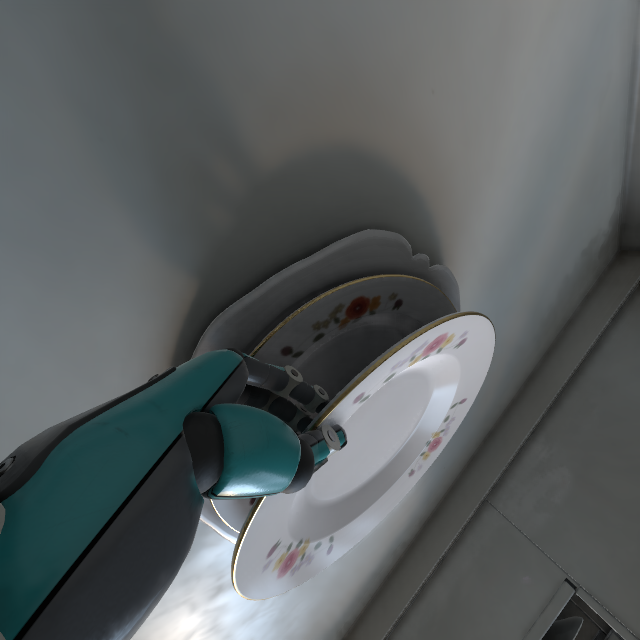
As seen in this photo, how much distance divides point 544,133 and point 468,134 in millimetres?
117

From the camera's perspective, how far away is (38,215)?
0.096m

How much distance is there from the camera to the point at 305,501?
0.496ft

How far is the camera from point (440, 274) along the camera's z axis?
19.3cm

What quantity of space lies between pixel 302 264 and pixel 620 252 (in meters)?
0.666

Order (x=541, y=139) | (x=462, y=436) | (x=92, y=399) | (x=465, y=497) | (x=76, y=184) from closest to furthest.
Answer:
(x=76, y=184) < (x=92, y=399) < (x=541, y=139) < (x=462, y=436) < (x=465, y=497)

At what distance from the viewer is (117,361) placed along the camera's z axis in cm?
12.6

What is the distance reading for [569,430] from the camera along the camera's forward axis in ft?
1.267

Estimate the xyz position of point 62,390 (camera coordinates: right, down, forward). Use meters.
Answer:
(-0.132, 0.036, 0.119)

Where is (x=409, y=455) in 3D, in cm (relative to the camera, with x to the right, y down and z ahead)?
(8.7, 13.2, 22.7)

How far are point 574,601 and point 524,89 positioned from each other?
29.73 inches

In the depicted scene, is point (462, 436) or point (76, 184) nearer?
point (76, 184)

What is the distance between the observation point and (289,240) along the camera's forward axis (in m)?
0.147

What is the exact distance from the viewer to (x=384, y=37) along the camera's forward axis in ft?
0.441

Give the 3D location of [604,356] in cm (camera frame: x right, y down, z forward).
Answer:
(49.0, 6.3, 40.0)

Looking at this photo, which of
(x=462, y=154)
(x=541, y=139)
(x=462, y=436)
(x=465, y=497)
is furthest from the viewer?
(x=465, y=497)

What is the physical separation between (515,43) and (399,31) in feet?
0.389

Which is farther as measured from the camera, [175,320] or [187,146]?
[175,320]

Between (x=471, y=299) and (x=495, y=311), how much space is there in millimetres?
65

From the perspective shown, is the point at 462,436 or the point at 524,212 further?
the point at 462,436

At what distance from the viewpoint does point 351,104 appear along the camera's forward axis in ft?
0.453

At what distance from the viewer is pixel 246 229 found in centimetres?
13.4

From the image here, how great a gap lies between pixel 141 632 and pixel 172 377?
0.310 metres
